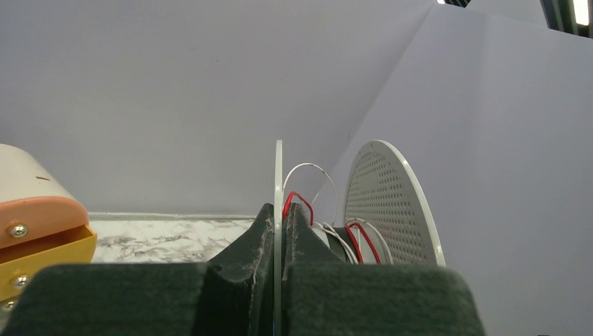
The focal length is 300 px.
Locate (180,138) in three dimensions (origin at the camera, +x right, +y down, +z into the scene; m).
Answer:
(-0.319, -0.087, 0.808)

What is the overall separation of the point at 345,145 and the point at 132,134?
748 millimetres

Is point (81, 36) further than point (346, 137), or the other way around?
point (346, 137)

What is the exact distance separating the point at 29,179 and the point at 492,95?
1.072 metres

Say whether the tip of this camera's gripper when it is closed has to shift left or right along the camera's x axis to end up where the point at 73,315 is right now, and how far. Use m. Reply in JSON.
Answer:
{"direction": "left", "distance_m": 0.016}

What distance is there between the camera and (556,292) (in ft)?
2.331

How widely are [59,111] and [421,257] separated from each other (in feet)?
2.501

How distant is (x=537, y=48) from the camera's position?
0.786 meters

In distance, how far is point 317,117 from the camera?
1026 millimetres

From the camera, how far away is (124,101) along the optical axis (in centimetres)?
68.1

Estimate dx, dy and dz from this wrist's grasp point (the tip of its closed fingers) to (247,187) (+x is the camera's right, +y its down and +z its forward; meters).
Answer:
(-0.173, 0.038, 0.900)

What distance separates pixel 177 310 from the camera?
3.1 cm

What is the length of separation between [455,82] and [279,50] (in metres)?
0.553

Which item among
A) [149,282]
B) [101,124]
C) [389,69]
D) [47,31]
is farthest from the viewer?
[389,69]

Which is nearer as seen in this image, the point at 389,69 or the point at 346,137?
the point at 389,69

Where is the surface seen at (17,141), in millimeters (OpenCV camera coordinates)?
(-584, -62, 622)

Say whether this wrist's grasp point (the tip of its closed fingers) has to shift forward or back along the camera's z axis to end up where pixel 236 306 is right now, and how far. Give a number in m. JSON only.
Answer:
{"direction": "back", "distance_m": 0.100}

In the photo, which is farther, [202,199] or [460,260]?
[202,199]

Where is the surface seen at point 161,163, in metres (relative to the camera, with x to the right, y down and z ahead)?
(-0.375, -0.022, 0.823)

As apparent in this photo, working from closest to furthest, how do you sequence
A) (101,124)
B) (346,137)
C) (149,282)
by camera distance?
(149,282)
(101,124)
(346,137)

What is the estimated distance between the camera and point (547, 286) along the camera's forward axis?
72.3 centimetres

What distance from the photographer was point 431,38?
100.1cm

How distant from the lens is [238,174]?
0.993 meters

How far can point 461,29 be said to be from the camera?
933 millimetres

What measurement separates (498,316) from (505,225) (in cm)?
23.8

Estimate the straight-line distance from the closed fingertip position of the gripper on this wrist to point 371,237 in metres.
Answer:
0.074

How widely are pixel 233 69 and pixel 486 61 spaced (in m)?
0.723
